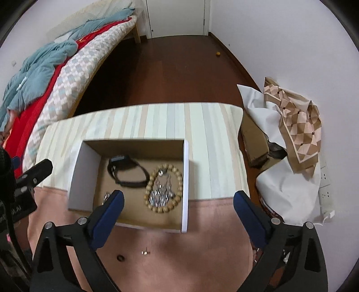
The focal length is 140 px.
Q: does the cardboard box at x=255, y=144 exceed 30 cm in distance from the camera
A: Yep
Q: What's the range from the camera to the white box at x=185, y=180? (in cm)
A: 16.3
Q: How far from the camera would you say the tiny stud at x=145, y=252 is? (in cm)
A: 18.1
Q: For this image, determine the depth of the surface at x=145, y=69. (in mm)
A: 1125
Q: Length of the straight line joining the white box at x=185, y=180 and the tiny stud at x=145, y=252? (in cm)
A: 14.6
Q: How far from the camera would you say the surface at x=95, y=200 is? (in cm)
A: 21.9
